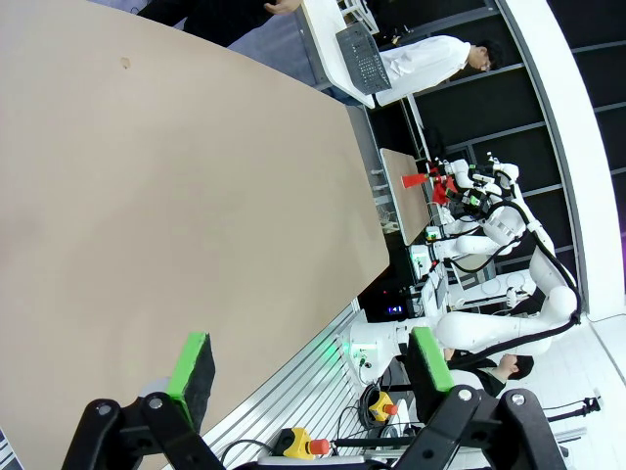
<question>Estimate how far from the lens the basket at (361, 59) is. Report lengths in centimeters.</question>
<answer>I'd say 139.7 cm.</answer>
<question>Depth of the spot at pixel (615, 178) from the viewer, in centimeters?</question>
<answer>It's 321.3 cm away.</answer>
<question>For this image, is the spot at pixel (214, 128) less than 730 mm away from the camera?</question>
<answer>Yes</answer>
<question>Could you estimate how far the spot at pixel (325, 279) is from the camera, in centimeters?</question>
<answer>The spot at pixel (325, 279) sits about 76.6 cm away.</answer>
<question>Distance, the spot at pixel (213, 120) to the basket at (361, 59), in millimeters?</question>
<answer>That's roughly 1108 mm.</answer>
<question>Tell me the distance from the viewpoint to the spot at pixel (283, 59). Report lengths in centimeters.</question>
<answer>Maybe 262.9 cm.</answer>
